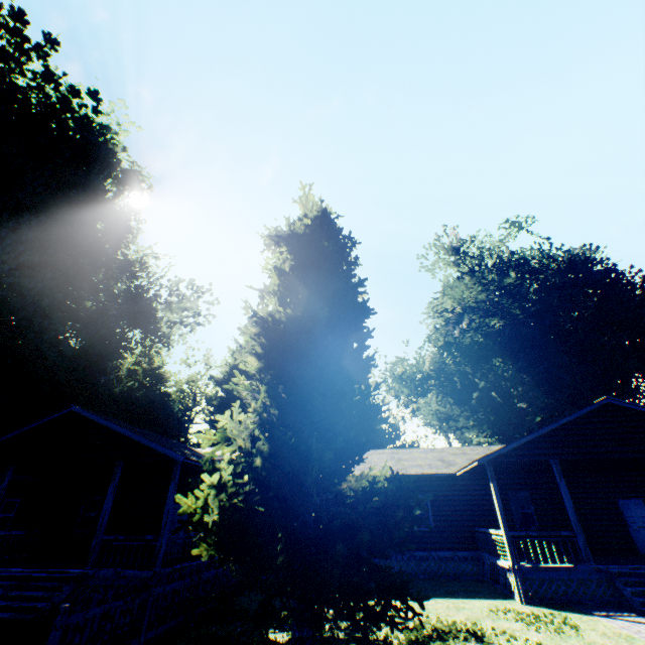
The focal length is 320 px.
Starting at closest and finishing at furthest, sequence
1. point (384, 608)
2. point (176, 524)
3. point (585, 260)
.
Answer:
1. point (384, 608)
2. point (176, 524)
3. point (585, 260)

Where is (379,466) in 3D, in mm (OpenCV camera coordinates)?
(3291, 8301, 18641)

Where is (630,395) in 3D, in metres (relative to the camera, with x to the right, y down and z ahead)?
(34.16, 8.11, 35.78)

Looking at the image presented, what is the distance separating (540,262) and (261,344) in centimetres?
3376

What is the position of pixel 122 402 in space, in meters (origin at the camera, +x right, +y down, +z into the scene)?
(-20.61, 8.25, 33.22)

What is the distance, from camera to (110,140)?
3309 cm

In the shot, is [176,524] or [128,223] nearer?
[176,524]

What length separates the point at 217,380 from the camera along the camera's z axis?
1724 inches

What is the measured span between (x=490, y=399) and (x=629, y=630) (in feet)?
63.1

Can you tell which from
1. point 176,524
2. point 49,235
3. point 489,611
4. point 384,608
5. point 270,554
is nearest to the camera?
point 270,554

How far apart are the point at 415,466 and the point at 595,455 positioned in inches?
324

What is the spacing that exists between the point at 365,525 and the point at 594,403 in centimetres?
1175

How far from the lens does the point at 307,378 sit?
8086 millimetres

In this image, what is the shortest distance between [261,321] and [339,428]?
3.52 meters

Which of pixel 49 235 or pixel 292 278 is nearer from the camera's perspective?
pixel 292 278

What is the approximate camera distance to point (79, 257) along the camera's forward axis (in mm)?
20469

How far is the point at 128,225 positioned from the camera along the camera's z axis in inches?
1357

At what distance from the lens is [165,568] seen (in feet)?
36.3

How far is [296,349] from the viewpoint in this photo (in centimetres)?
831

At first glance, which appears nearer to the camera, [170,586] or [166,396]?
[170,586]

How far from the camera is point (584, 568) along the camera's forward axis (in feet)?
36.2

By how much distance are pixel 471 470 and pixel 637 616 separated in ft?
22.1

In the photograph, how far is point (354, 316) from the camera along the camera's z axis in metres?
9.84
